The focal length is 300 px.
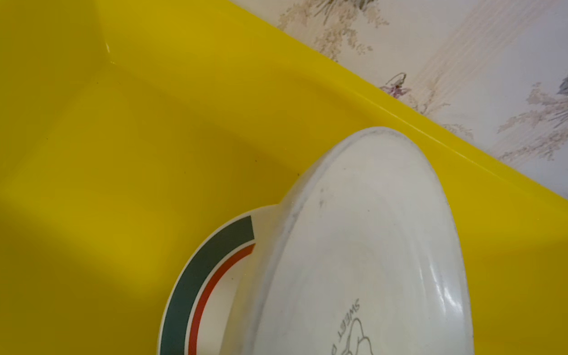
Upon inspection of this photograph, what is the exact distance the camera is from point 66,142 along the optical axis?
0.205 m

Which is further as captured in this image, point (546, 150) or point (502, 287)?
point (546, 150)

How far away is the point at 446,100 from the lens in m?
0.303

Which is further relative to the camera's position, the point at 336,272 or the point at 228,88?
the point at 228,88

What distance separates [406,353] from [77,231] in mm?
220

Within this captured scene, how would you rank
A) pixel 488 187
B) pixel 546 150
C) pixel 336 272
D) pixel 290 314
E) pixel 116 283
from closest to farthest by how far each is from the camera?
1. pixel 290 314
2. pixel 336 272
3. pixel 116 283
4. pixel 488 187
5. pixel 546 150

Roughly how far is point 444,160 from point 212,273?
156 millimetres

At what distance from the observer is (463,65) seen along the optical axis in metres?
0.279

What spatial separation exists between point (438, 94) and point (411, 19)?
0.071m

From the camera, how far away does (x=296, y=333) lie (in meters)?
0.117

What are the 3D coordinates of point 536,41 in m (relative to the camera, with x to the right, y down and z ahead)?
(0.171, -0.087, 0.262)

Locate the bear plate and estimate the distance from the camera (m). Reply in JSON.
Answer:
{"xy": [358, 289], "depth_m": 0.159}

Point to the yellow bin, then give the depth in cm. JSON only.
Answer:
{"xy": [30, 172], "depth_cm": 18.7}

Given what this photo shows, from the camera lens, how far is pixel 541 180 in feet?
1.169

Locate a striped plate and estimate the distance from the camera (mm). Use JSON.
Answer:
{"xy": [185, 312], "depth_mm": 175}

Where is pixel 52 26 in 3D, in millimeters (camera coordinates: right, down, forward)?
(-145, -89, 174)

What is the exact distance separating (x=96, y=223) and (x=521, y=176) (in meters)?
0.269

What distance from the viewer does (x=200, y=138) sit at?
0.797ft

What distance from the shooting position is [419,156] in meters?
0.175

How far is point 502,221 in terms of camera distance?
227 millimetres
